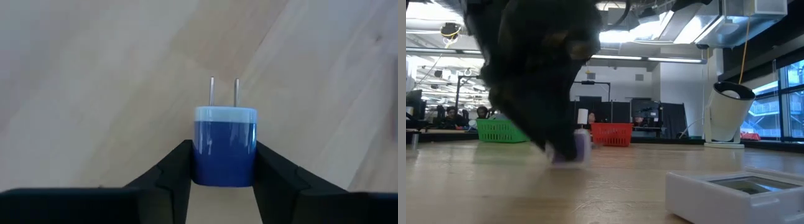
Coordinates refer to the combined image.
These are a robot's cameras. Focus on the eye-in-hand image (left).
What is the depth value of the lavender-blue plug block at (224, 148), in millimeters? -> 88 millimeters.
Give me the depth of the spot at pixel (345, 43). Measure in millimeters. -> 133 millimeters.
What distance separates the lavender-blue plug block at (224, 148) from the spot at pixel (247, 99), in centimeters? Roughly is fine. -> 5 centimeters.
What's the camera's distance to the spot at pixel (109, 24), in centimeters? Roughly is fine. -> 12 centimeters.
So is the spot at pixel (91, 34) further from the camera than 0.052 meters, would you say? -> Yes.
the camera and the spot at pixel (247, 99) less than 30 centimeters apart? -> Yes.
